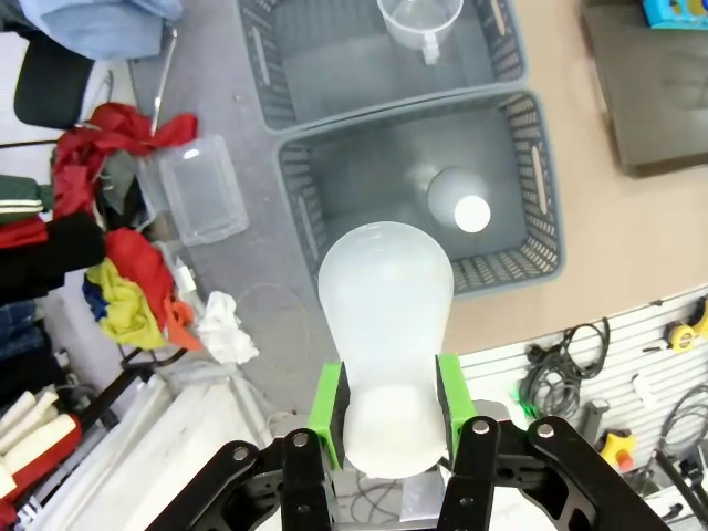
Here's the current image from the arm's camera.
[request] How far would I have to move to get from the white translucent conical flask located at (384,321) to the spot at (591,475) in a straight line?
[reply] 4.3 inches
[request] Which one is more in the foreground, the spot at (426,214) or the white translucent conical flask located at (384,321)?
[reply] the white translucent conical flask located at (384,321)
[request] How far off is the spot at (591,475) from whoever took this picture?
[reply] 3.0 inches
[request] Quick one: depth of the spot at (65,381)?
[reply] 71.3 inches
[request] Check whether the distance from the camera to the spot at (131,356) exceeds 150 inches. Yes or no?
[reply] no
